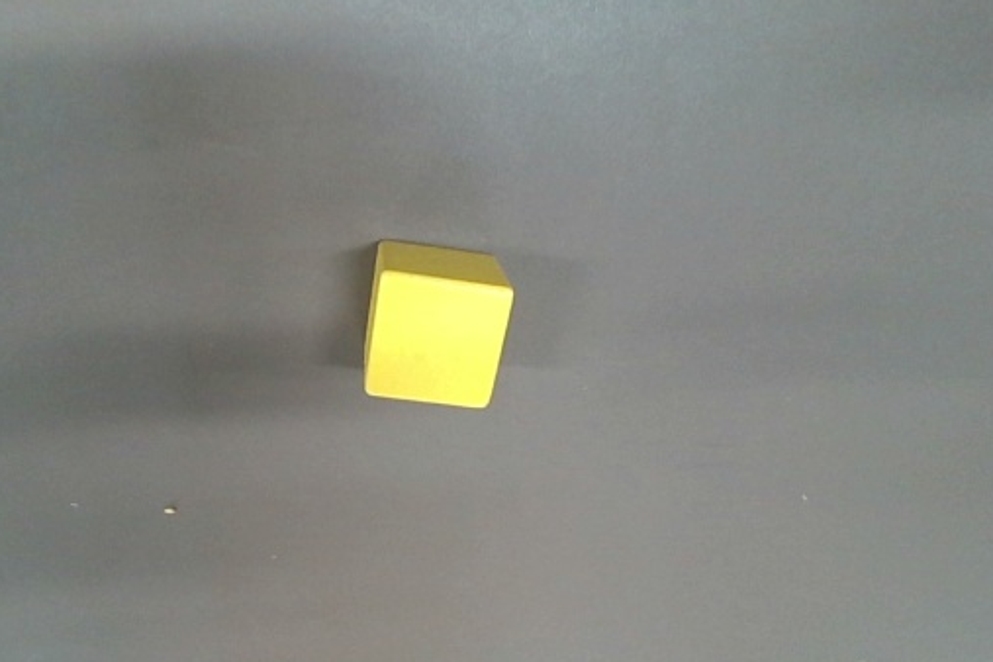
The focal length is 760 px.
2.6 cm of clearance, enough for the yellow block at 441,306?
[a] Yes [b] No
[b] No
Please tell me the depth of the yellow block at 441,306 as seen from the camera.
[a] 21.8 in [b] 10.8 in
[b] 10.8 in
